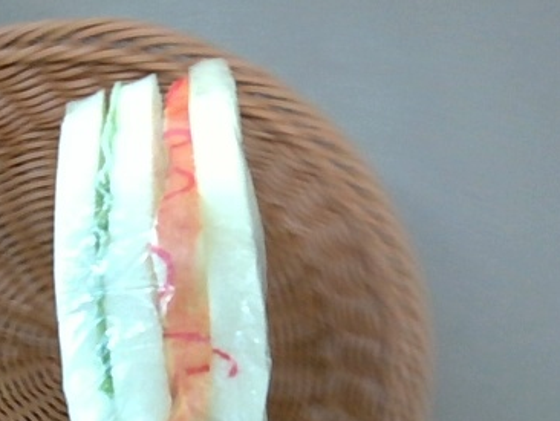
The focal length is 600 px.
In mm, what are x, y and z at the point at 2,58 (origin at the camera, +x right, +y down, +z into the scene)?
(-108, -59, 226)

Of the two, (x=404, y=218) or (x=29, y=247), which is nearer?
(x=29, y=247)

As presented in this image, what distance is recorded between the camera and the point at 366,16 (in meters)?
0.297

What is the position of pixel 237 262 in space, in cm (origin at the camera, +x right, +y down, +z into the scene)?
(-0.9, 1.1, 12.6)

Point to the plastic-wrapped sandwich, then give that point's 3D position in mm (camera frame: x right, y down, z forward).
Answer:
[164, 334], at (-23, 25, 117)

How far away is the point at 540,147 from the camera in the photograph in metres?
0.312

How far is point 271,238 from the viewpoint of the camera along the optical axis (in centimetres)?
28.9

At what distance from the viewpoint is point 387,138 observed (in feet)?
0.994

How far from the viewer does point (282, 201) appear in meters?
0.280

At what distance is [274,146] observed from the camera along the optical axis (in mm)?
254

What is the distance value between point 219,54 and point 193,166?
0.378 feet

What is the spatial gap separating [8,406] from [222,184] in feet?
0.713

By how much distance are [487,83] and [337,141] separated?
0.107 m

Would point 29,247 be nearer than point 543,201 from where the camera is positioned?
Yes

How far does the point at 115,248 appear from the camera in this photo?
0.122 meters

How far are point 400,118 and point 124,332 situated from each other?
218mm

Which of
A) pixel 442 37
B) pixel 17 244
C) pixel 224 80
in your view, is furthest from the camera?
pixel 442 37

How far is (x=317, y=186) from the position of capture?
25.6 cm
